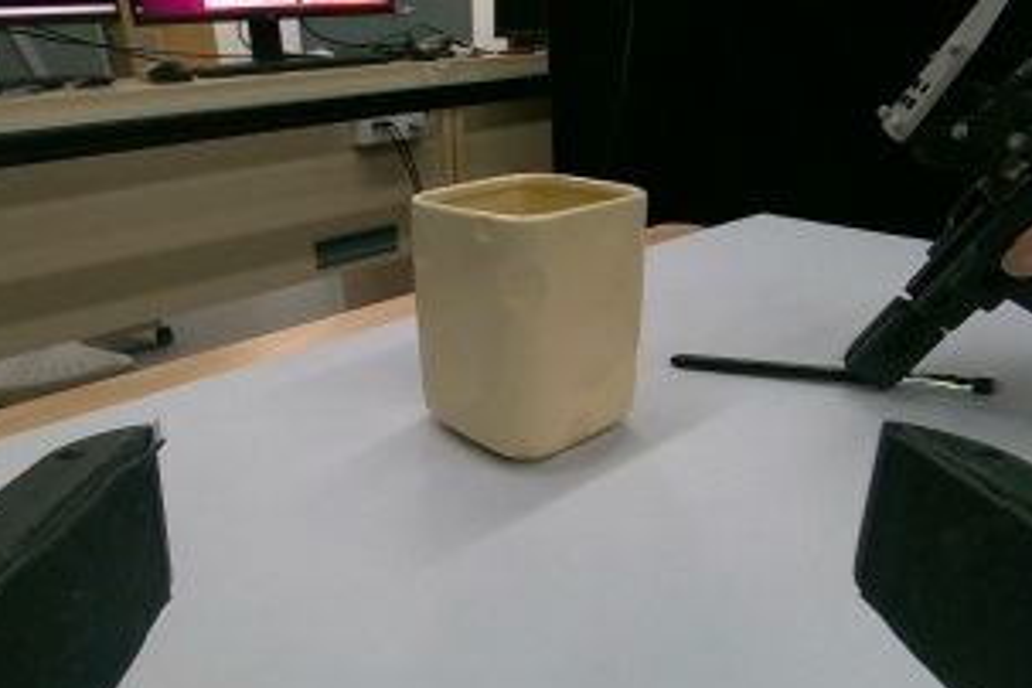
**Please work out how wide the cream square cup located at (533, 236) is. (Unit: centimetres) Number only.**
9.7

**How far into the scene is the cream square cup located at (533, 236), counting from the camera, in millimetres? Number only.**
275

